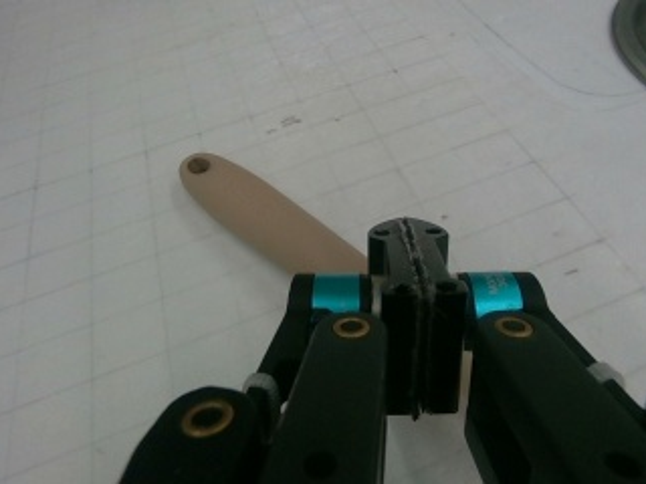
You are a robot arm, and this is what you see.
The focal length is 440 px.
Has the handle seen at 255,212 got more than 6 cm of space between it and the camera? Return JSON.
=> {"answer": true}
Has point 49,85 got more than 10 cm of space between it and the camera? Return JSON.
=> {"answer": true}
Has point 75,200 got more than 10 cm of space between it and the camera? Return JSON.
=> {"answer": true}
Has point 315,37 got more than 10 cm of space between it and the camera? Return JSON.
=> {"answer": true}
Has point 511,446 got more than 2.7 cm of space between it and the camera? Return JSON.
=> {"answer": true}
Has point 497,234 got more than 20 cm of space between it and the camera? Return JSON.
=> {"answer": false}
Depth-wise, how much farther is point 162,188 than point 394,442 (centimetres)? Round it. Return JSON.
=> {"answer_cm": 7}
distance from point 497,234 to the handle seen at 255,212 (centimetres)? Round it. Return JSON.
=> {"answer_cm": 8}
